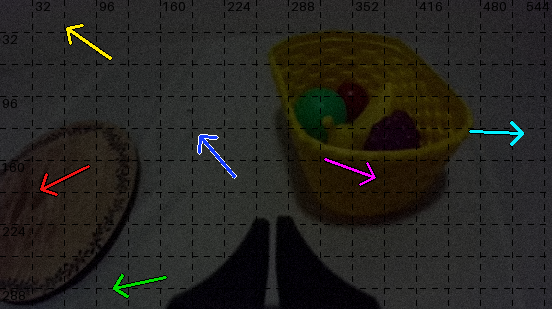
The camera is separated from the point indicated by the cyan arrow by 397 mm.
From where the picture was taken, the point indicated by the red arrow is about 355 mm away.
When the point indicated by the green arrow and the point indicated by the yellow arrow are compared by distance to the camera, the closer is the point indicated by the green arrow.
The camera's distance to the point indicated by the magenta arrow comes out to 251 mm.
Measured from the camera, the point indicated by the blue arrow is 415 mm away.
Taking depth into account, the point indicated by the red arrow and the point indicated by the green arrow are 216 mm apart.
